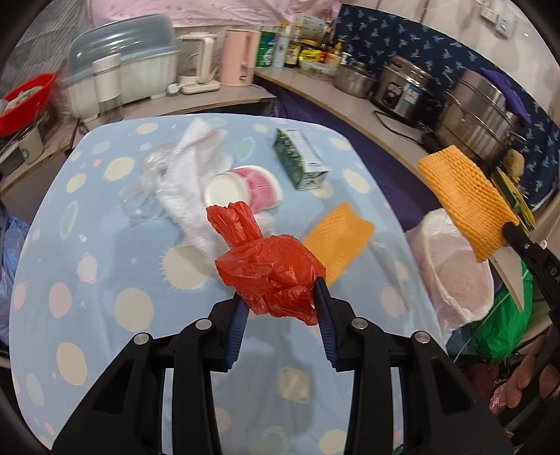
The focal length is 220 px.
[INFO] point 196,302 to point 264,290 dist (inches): 5.3
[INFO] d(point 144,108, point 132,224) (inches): 19.3
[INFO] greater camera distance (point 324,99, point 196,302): point 324,99
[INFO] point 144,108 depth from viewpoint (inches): 19.1
